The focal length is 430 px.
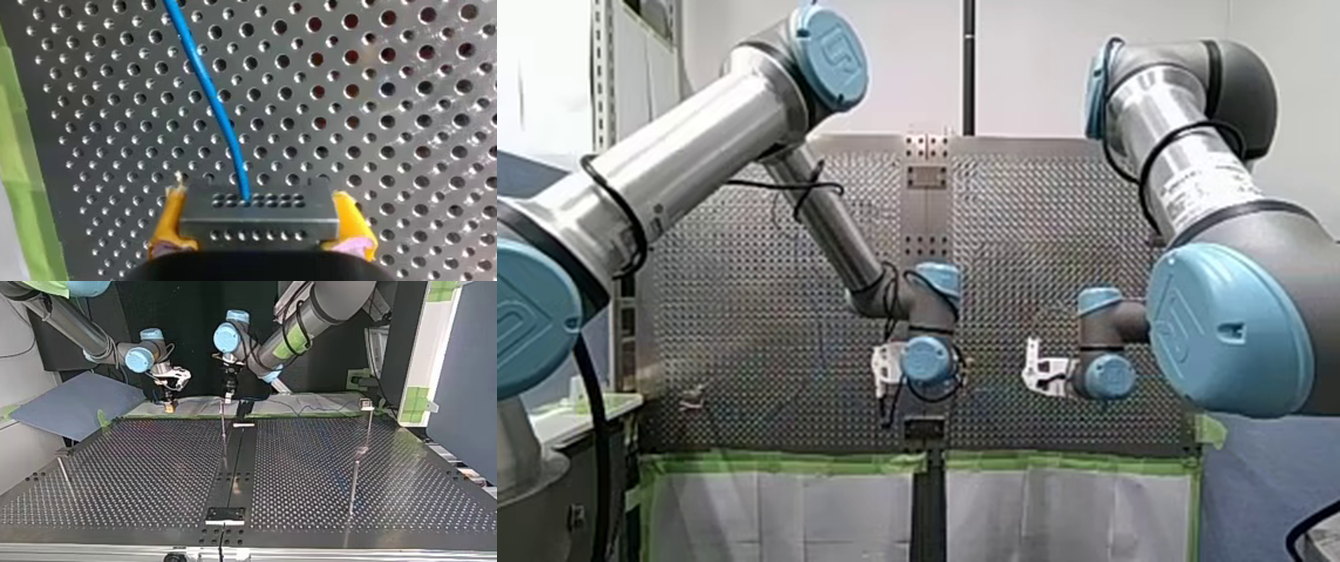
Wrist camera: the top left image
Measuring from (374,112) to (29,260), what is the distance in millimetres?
323

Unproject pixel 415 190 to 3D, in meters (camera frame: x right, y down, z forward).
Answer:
(0.105, 0.032, 0.275)

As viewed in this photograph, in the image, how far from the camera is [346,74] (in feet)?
0.843

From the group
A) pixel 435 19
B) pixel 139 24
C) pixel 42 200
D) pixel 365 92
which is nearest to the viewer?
pixel 435 19

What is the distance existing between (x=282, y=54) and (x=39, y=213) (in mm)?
246

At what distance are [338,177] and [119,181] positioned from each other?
0.162m

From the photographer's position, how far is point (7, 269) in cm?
40.6

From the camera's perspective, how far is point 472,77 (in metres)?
0.241

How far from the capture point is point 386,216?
0.941ft

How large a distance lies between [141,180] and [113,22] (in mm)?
114

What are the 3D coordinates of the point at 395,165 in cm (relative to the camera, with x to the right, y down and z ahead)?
(9.1, 1.6, 27.2)

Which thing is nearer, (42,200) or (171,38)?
(171,38)

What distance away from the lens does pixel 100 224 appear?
1.153 ft

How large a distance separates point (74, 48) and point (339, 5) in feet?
0.577

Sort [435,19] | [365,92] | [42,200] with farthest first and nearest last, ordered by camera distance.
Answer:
[42,200] > [365,92] > [435,19]

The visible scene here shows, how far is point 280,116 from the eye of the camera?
10.91 inches

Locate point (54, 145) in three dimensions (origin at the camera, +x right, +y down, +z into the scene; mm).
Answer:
(-146, 4, 331)

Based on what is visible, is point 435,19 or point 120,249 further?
point 120,249

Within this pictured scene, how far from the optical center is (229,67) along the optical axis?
27.2cm

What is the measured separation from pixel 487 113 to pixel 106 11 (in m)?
0.237

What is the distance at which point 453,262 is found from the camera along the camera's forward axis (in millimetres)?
291

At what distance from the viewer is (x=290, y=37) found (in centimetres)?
25.6

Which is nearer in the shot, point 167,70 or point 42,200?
point 167,70
